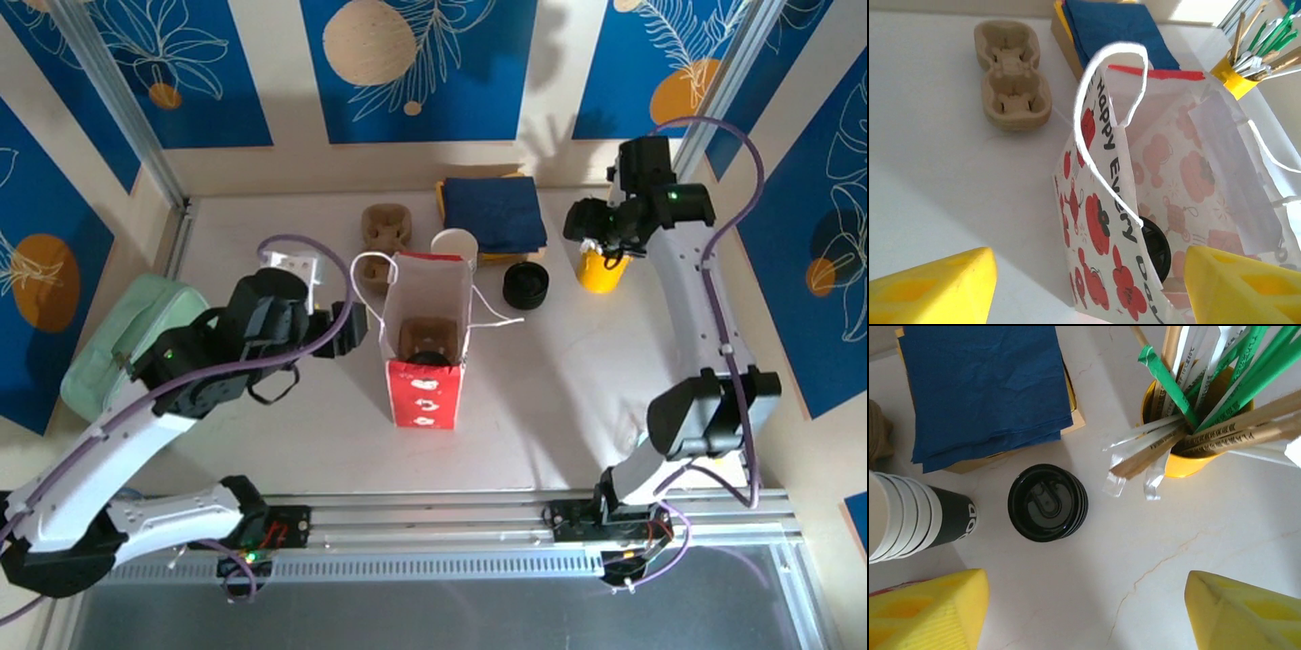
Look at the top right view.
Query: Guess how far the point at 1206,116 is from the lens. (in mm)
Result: Approximately 270 millimeters.
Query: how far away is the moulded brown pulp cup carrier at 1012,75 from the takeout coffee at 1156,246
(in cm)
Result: Approximately 33.7 centimeters.
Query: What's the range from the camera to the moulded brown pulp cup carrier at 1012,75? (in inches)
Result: Approximately 17.0 inches.
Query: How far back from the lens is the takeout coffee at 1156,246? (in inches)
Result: Approximately 12.0 inches.
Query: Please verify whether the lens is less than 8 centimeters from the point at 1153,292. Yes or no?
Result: No.
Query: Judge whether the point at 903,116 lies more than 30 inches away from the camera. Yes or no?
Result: No.
